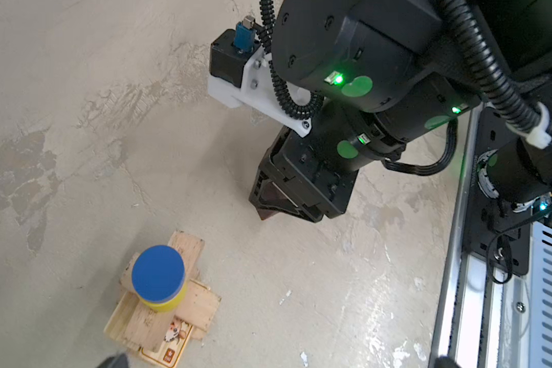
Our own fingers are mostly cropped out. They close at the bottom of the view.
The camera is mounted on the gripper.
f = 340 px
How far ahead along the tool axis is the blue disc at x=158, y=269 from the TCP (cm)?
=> 9.5cm
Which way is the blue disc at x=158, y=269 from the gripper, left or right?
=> left
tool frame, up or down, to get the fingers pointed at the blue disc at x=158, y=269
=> down
